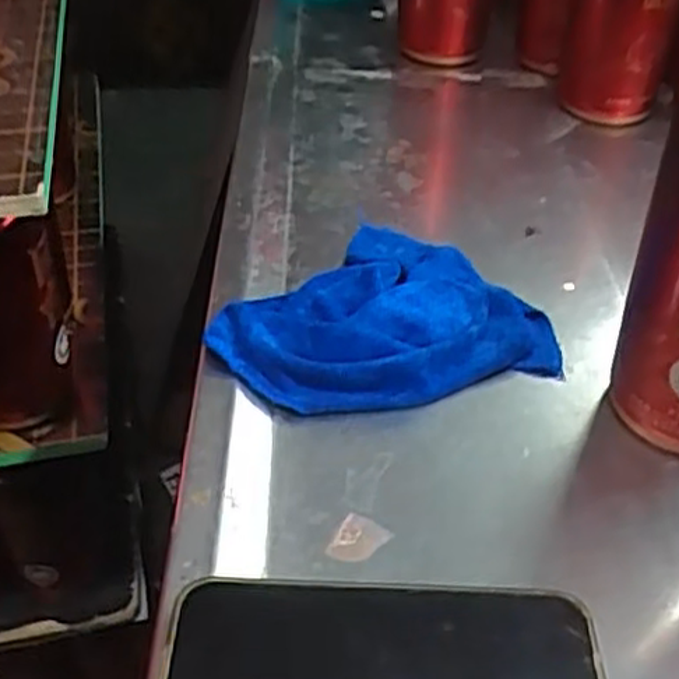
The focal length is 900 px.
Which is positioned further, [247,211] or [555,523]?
[247,211]

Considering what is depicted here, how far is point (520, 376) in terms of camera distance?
1.535ft

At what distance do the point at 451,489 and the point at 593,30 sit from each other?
388 millimetres

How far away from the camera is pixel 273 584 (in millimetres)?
359

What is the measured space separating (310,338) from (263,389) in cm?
3.5

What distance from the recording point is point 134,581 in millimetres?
805

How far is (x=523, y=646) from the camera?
1.113ft

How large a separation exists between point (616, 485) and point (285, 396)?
16.5cm

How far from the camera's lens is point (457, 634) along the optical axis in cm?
34.2

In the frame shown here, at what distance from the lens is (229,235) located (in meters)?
0.55

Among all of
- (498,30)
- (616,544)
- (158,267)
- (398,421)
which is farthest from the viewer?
(158,267)

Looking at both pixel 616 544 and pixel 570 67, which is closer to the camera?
pixel 616 544

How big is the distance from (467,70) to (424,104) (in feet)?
0.15

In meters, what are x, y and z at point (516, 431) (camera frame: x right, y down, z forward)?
(0.086, 0.044, 0.436)

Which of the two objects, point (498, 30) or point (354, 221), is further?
point (498, 30)

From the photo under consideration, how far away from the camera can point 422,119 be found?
677 mm

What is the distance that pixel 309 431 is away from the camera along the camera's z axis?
43.9 centimetres

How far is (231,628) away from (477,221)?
317 mm

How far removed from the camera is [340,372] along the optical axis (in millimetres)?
449

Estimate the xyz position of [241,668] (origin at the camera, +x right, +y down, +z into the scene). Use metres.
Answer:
(-0.035, 0.119, 0.330)

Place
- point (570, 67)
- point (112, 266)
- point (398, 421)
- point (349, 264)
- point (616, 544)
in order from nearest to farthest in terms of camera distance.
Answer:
point (616, 544)
point (398, 421)
point (349, 264)
point (570, 67)
point (112, 266)

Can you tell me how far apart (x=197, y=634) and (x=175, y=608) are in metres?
0.02

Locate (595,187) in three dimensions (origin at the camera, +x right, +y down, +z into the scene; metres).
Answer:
(0.171, -0.101, 0.594)
